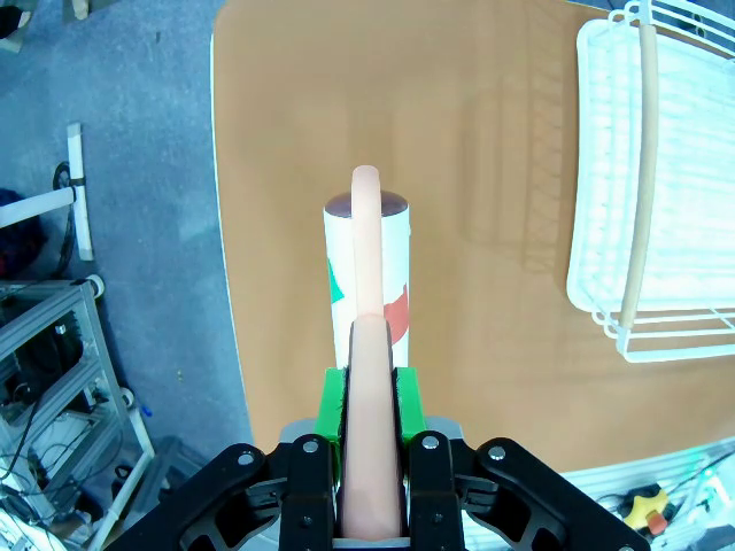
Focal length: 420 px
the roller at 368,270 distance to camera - 6.2 in.
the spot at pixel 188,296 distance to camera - 49.6 in.
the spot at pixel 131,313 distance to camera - 51.0 in.
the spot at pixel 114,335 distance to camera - 52.2 in.
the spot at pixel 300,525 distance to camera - 3.0 in.
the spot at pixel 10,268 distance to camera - 46.7 in.
